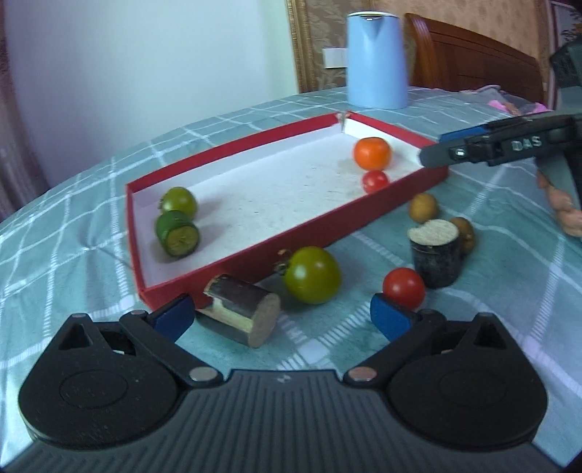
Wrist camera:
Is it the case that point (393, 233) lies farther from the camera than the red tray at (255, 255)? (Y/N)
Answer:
Y
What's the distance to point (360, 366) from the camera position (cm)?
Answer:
6.4 centimeters
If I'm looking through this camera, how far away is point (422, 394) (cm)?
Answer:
4.8 centimeters
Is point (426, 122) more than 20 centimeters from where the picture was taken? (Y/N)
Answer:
Y
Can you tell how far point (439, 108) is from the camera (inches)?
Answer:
20.4 inches
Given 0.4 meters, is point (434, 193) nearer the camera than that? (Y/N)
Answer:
Y
